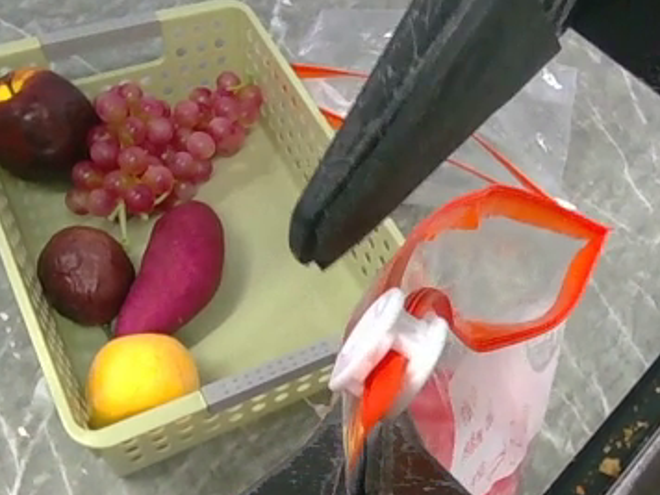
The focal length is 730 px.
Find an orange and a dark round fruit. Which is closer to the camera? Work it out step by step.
Orange: at (141, 377), depth ~ 39.4 cm
Dark round fruit: at (86, 273), depth ~ 43.4 cm
Compare the depths: 39.4 < 43.4
Closer to the camera: orange
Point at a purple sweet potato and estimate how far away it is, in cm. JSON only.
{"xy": [173, 266], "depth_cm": 44.9}
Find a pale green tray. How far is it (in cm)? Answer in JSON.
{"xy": [288, 379], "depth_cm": 39.0}
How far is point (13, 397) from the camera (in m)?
0.436
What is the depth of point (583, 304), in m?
0.538
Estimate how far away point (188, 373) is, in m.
0.409
